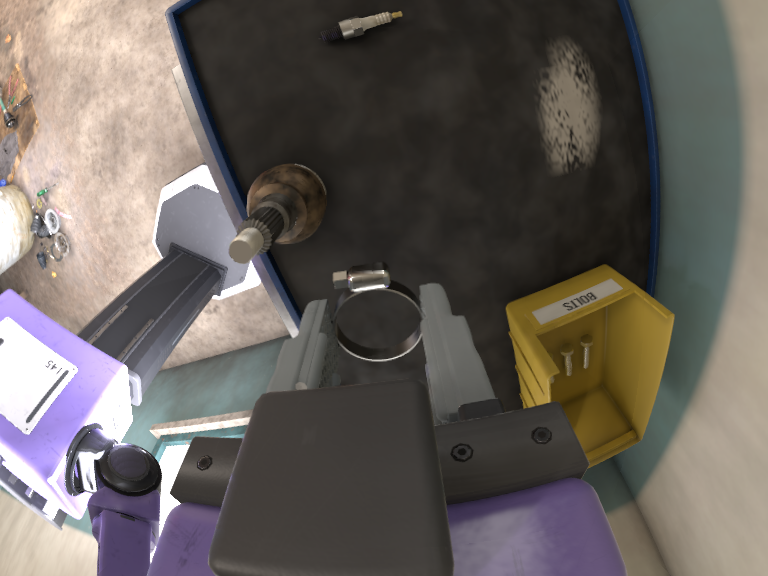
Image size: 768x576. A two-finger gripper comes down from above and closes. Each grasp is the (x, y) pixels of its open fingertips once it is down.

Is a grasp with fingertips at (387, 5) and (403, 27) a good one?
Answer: Yes

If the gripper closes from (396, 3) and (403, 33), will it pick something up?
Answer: Yes

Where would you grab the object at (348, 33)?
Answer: [[355, 9], [369, 45]]

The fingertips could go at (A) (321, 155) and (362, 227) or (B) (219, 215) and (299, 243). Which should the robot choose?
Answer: B

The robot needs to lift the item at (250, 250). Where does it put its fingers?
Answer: [[223, 200], [301, 251]]

